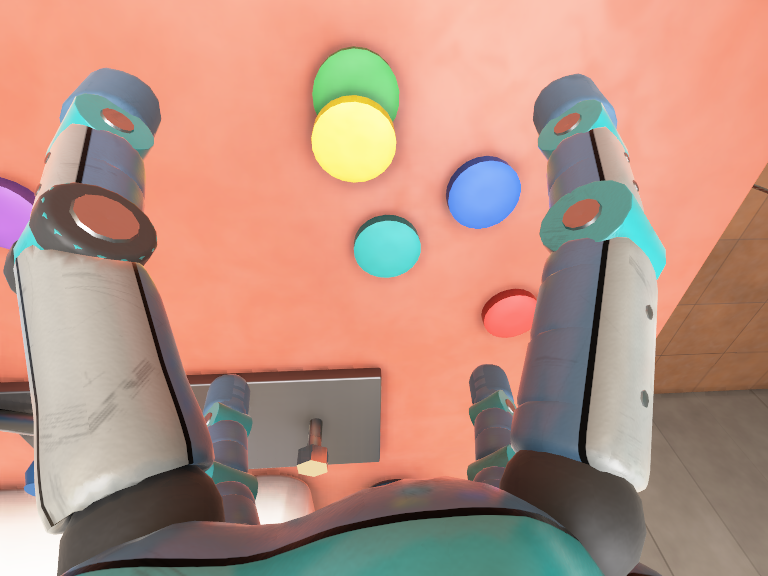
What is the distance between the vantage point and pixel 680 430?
174.9 cm

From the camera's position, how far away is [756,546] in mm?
1386

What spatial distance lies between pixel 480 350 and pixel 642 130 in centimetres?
19.2

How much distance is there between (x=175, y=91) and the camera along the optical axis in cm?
19.5

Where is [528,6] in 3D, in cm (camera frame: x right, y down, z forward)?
(6.8, -13.3, 18.3)

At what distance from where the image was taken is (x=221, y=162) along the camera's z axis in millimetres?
218

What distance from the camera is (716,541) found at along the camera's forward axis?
1.397 metres

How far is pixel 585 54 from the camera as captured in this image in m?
0.197

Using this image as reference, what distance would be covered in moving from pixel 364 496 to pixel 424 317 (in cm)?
26.9

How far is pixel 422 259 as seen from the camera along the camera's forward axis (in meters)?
0.268

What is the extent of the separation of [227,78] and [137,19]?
0.042 metres

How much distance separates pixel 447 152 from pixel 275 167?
0.099 meters

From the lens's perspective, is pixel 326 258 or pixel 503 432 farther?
pixel 326 258

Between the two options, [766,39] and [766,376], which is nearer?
[766,39]

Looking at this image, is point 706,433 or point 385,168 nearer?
point 385,168

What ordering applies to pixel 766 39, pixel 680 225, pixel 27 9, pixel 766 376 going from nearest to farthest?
pixel 27 9 → pixel 766 39 → pixel 680 225 → pixel 766 376

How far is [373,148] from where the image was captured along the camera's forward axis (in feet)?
0.659

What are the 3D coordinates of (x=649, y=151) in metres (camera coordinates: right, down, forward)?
(0.159, -0.082, 0.231)

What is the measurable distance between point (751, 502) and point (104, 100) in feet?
7.347

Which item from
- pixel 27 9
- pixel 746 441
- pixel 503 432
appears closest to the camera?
pixel 503 432

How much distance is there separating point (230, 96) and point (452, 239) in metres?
0.154

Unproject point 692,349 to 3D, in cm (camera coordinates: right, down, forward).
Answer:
(136.9, 27.3, 171.6)

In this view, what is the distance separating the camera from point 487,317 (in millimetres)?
294
